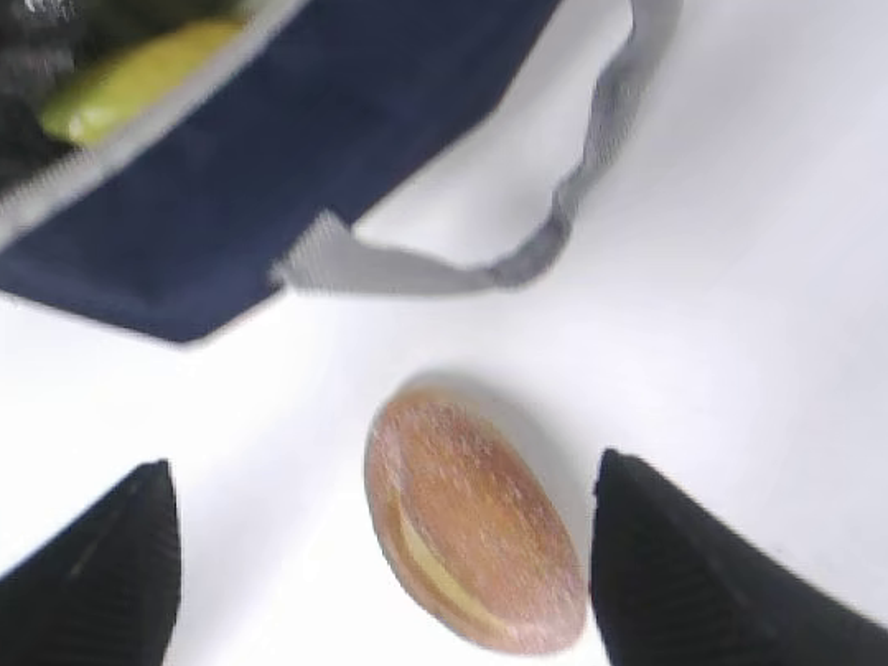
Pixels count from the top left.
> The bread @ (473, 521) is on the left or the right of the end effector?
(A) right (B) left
A
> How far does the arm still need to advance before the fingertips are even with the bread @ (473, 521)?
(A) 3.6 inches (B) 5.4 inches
B
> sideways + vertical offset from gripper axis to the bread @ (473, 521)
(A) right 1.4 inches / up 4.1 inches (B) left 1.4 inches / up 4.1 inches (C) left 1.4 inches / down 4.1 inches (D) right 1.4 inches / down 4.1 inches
D
